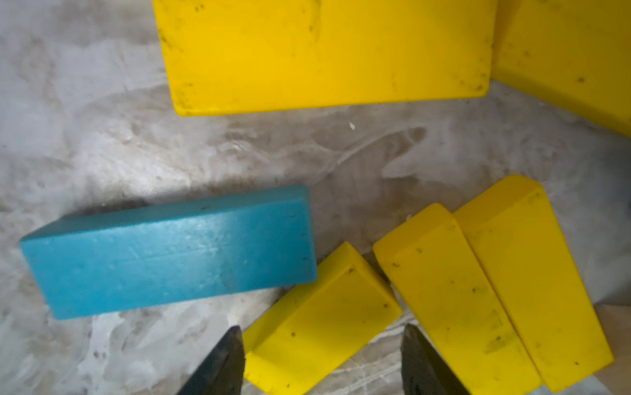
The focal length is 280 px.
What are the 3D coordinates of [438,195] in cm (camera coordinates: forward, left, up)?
(10.4, -4.7, 0.1)

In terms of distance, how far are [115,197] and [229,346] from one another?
0.06m

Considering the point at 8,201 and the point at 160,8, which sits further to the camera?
the point at 8,201

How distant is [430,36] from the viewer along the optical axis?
2.88 inches

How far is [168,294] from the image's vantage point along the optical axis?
0.313ft

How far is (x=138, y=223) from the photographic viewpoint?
0.09m

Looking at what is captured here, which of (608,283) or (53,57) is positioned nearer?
(53,57)

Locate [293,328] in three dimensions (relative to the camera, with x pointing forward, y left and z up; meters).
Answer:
(0.103, 0.008, -0.044)

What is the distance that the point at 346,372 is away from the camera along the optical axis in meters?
0.13

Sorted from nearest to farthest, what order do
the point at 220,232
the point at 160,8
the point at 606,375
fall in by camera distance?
the point at 160,8, the point at 220,232, the point at 606,375

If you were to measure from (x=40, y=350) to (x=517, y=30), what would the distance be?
202 mm

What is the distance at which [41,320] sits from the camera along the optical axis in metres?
0.11

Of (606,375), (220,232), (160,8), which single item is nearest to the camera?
(160,8)

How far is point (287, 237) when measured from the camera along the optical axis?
0.297 feet

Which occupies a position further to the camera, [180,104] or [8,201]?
[8,201]

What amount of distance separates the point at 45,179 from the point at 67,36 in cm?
4.5

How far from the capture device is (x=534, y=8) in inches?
2.86

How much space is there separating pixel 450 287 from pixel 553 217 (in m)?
0.04

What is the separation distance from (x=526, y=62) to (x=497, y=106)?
0.02 m

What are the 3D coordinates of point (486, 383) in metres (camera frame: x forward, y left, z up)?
(0.117, -0.072, -0.072)

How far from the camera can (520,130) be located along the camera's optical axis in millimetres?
98

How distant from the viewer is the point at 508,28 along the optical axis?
74 millimetres

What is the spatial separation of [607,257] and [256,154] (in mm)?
155
